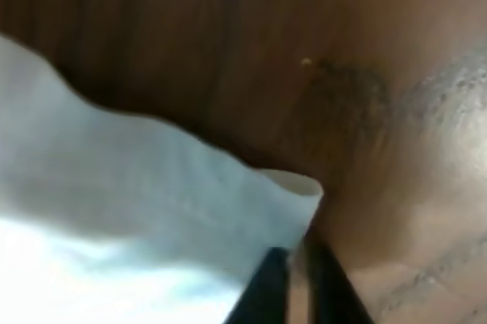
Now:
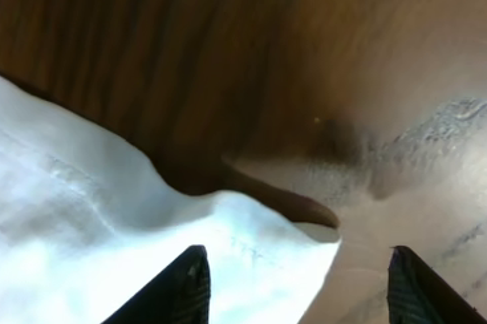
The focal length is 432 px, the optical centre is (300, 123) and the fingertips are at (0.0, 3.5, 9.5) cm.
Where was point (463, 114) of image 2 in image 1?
out of view
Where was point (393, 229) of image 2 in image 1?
[413, 206]
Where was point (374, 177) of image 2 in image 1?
[387, 138]
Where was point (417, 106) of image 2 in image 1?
[445, 40]
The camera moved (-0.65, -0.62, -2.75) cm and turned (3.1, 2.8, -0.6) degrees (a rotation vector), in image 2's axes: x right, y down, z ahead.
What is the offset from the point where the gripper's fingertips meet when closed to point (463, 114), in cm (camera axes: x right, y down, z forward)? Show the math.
Same point in image 1: out of view, so can't triangulate
Depth ≈ 10.4 cm
Right of the camera = (x − centre x) × depth ÷ focal length = (463 − 300) × 10.4 ÷ 432 = 3.9 cm
Down from the camera = (y − centre y) × depth ÷ focal length = (114 − 123) × 10.4 ÷ 432 = -0.2 cm
From the fingertips = (right, down, depth) − fingertips = (3.9, -0.2, 10.4) − (0.0, 3.5, 9.5) = (3.9, -3.7, 0.9) cm
Would the fingertips close on that exact spot? no
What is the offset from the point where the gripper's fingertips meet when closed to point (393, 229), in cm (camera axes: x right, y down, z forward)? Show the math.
Same point in image 1: (413, 206)
Lens distortion: small
With the camera's turn undone = (413, 206) rotated by (-3.1, -2.8, 0.6) degrees = (391, 230)
Disparity in x = 391 − 393 = -2 px, too small to triangulate
Depth ≈ 11.6 cm
Right of the camera = (x − centre x) × depth ÷ focal length = (393 − 300) × 11.6 ÷ 432 = 2.5 cm
Down from the camera = (y − centre y) × depth ÷ focal length = (229 − 123) × 11.6 ÷ 432 = 2.8 cm
From the fingertips = (right, down, depth) − fingertips = (2.5, 2.8, 11.6) − (0.0, 3.5, 9.5) = (2.5, -0.7, 2.1) cm
Would the fingertips close on that exact spot? no
